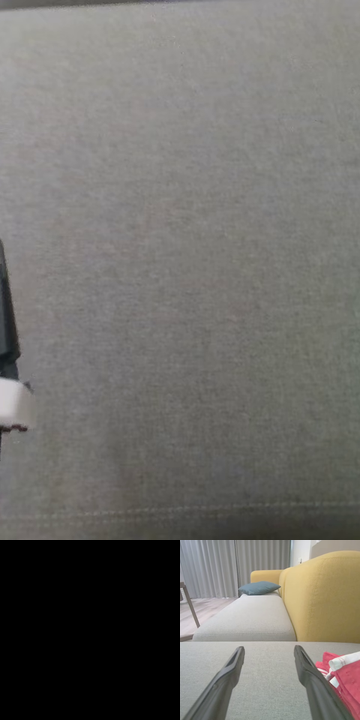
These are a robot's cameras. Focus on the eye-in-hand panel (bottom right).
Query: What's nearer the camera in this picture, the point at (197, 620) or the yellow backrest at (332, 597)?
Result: yellow backrest at (332, 597)
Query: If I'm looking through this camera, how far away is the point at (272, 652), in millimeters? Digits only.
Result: 371
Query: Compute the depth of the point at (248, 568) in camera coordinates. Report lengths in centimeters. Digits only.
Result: 348.0
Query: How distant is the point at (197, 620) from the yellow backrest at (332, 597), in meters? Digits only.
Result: 1.282
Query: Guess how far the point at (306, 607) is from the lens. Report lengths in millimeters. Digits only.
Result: 545
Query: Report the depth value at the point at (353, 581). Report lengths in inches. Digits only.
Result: 18.1
